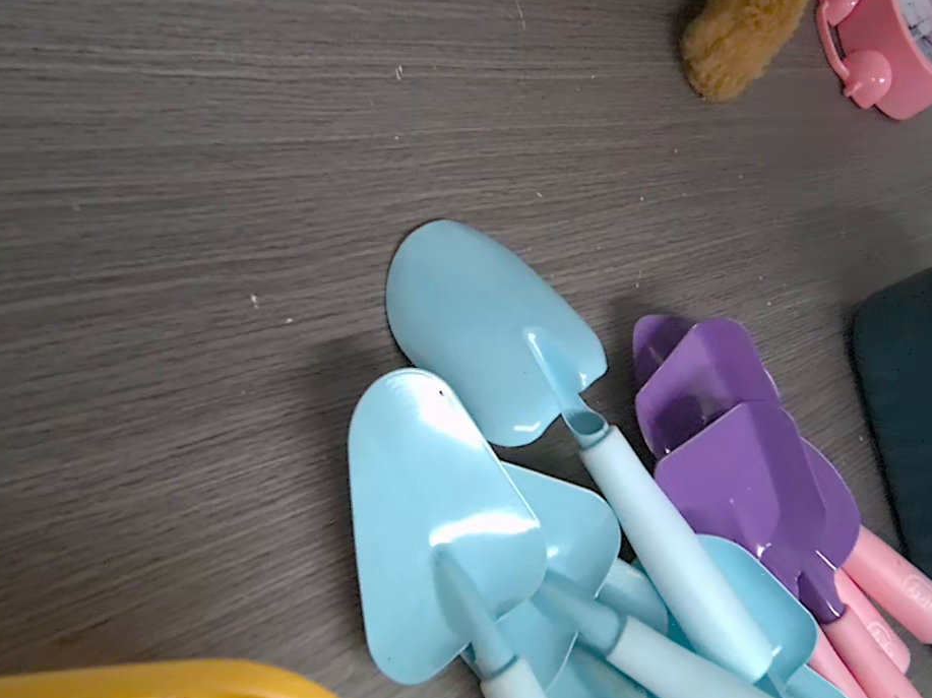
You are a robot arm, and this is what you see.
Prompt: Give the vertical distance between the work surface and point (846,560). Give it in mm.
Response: 19 millimeters.

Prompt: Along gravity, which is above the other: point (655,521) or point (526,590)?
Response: Point (655,521).

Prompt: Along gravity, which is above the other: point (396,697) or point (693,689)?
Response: Point (693,689).

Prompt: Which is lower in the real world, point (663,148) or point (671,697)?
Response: Point (663,148).

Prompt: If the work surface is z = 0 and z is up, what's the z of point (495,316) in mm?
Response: 24 millimeters.

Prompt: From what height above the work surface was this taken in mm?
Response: 216 millimeters.

